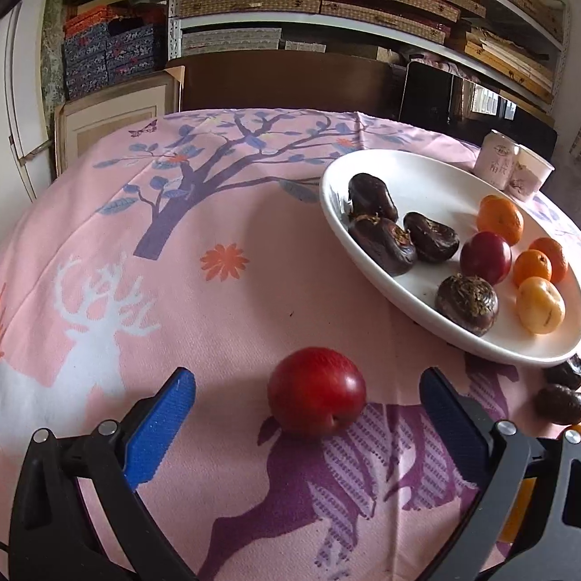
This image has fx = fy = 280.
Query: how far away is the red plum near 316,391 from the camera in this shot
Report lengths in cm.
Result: 9.3 centimetres
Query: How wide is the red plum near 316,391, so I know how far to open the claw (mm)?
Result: 38 millimetres
